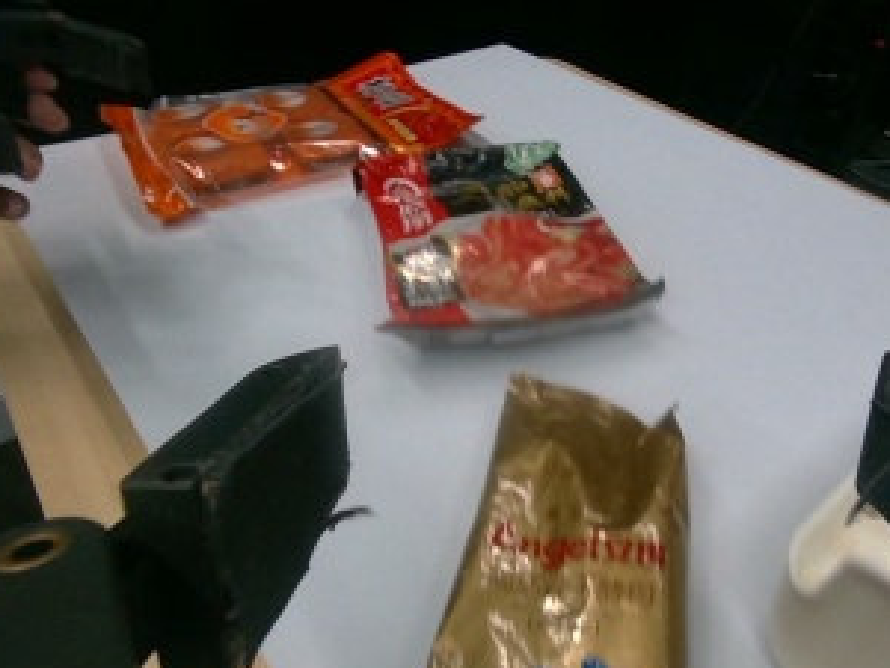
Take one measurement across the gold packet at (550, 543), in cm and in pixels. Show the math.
Physical size: about 7.9 cm
Endpoints: (470, 543), (686, 543)
Size in the image = 686 - 470 = 216 px
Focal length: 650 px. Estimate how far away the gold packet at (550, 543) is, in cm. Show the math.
Depth = focal length * physical size / size in the image = 650 * 7.9 / 216 = 23.8 cm
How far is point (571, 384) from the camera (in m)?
0.333
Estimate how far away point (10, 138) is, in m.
0.234
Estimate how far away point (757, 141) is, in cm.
166.5
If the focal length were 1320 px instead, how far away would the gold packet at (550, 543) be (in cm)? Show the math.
Depth = focal length * physical size / size in the image = 1320 * 7.9 / 216 = 48.3 cm
